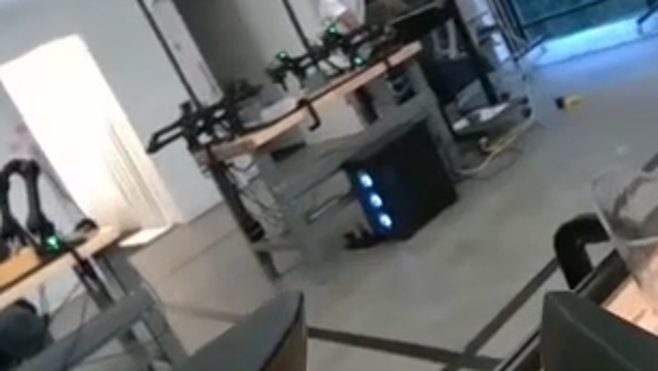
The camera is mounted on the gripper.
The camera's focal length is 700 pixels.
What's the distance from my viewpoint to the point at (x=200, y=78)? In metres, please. Its depth is about 4.5m.
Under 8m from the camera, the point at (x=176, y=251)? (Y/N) Y
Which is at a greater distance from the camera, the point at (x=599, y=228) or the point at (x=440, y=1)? The point at (x=440, y=1), it's more distant.
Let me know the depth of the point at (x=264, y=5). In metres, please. Roughly 4.7m from the viewpoint.
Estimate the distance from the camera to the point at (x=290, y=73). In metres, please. I'd say 4.0m.
